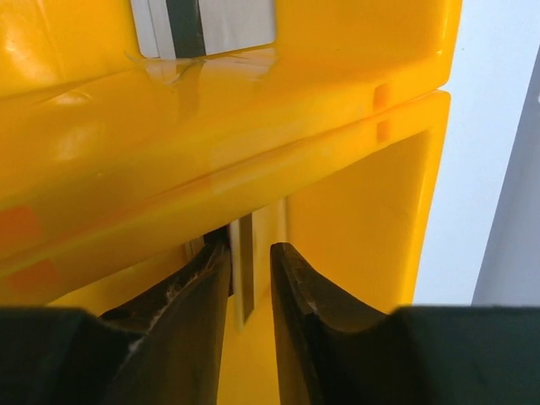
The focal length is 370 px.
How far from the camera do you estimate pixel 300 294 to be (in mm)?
86

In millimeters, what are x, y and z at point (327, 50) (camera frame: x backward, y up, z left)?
(-133, 55, -21)

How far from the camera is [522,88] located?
1.147 ft

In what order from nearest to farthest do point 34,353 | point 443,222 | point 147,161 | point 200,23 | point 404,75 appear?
1. point 34,353
2. point 147,161
3. point 404,75
4. point 200,23
5. point 443,222

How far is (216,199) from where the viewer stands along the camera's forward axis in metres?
0.077

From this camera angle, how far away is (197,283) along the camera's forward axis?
0.090 meters

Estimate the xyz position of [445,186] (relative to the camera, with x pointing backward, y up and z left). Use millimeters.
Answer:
(-324, 15, -153)

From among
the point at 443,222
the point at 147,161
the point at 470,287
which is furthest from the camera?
the point at 470,287

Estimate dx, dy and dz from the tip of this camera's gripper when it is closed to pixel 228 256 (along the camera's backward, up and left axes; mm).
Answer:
(0, -4, 9)

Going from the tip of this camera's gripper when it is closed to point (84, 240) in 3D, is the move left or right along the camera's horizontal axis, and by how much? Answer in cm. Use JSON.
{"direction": "left", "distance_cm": 2.4}

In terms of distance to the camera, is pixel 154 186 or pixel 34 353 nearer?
pixel 34 353

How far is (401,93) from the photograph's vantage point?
0.343 ft

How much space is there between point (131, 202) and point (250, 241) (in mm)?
110

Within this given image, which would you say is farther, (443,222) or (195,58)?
(443,222)

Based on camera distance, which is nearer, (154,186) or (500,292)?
(154,186)

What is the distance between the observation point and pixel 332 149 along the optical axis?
0.309ft

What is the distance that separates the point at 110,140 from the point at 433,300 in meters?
0.428

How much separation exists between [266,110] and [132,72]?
6.9 cm

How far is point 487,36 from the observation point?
27.6 centimetres

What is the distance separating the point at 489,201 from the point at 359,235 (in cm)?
32.1

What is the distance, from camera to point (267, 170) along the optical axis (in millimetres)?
83

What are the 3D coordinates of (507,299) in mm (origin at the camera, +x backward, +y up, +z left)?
(-502, -132, -321)

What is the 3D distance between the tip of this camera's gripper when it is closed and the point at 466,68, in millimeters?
230

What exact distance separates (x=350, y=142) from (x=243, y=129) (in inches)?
1.35

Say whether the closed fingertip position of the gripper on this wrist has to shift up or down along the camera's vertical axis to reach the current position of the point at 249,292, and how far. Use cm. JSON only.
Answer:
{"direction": "down", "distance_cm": 2.7}

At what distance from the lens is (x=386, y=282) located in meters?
0.157
